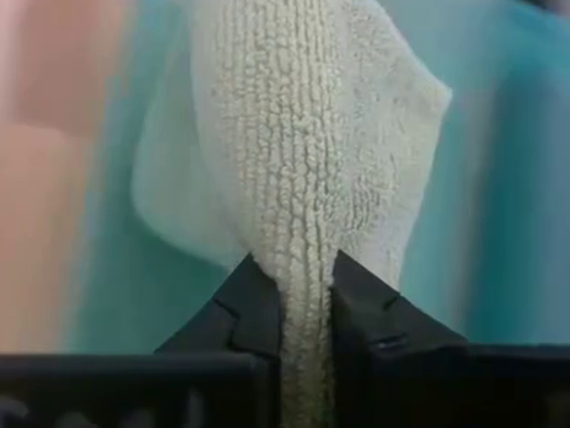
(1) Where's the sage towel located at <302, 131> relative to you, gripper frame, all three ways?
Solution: 0.2 cm right, then 3.2 cm up, then 0.7 cm back
